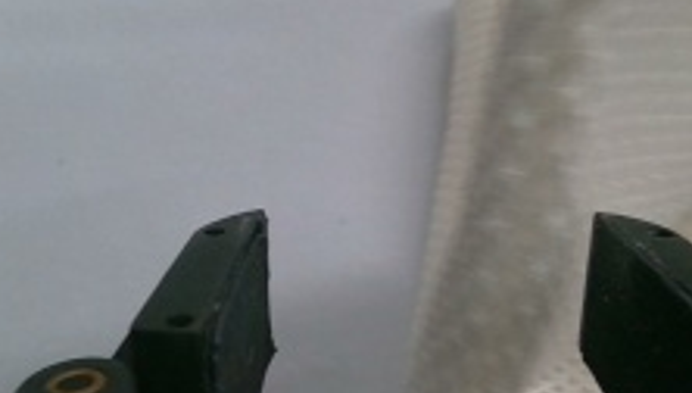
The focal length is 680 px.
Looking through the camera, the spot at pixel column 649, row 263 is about 8.5cm away.
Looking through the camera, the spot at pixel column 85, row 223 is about 16.8cm away.
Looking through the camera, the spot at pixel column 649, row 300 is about 8.4cm away.
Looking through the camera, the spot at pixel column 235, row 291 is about 8.4cm away.
